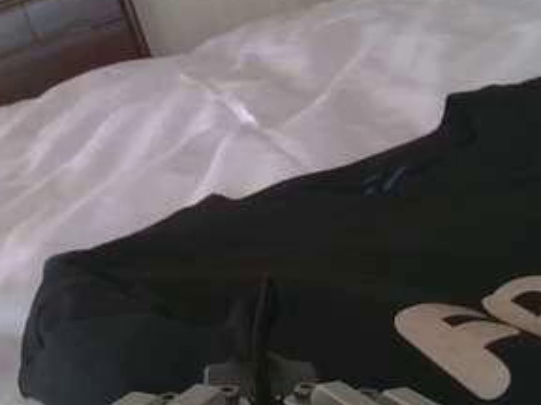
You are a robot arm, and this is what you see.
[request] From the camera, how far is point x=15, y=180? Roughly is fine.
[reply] Somewhere near 72 cm.
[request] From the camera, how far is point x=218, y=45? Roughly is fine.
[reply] Somewhere near 125 cm.
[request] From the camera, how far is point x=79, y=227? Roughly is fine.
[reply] Somewhere near 49 cm.
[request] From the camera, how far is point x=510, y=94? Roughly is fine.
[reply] Somewhere near 46 cm.
